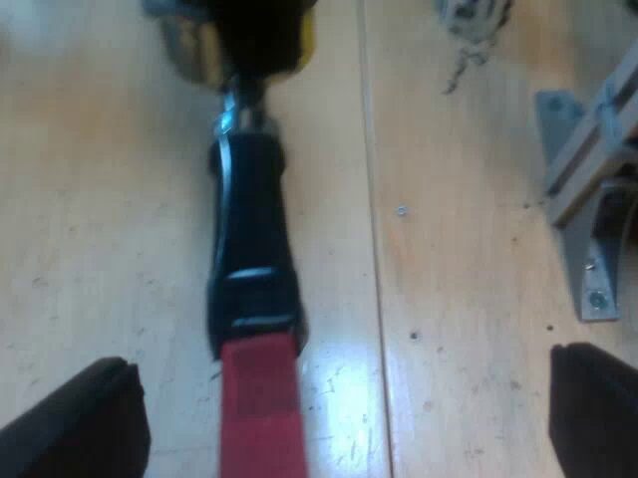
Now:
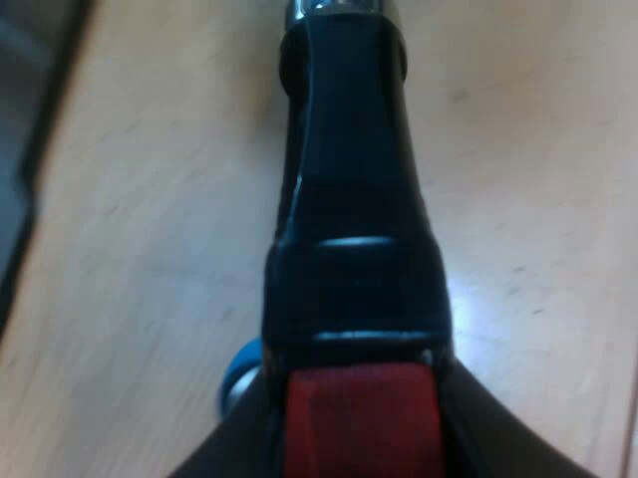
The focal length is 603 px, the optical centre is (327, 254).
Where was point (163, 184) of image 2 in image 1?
[12, 386]
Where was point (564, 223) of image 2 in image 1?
[318, 326]
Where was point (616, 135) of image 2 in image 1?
[339, 253]
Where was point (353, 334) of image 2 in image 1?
moved
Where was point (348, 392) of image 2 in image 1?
moved
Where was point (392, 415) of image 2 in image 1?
moved
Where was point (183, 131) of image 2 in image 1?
[19, 339]
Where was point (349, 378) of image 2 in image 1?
moved
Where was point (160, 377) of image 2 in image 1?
out of view
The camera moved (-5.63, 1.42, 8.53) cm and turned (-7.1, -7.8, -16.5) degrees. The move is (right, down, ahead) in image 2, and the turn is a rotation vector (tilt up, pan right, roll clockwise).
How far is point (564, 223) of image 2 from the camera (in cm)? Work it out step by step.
Match in image 1: (318, 326)
Lens distortion: small
With the camera's turn undone = (318, 326) rotated by (7.1, 7.8, 16.5) degrees = (390, 258)
Shift in x = 390 − 564 = -174 px
Pixels from centre = 390 − 327 = 63 px
Depth = (focal length × move right − pixels from centre × move ahead) ÷ shift = (603 × (-5.63) − 63 × 8.53) ÷ (-174) = (-3394.89 − 537.39) ÷ (-174) = -3932.28 ÷ (-174) = 22.6 cm
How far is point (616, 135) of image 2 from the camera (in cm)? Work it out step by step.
Match in image 1: (339, 253)
Lens distortion: small
With the camera's turn undone = (339, 253) rotated by (7.1, 7.8, 16.5) degrees = (432, 194)
Shift in x = 432 − 616 = -184 px
Pixels from centre = 432 − 327 = 105 px
Depth = (focal length × move right − pixels from centre × move ahead) ÷ shift = (603 × (-5.63) − 105 × 8.53) ÷ (-184) = (-3394.89 − 895.65) ÷ (-184) = -4290.54 ÷ (-184) = 23.3 cm
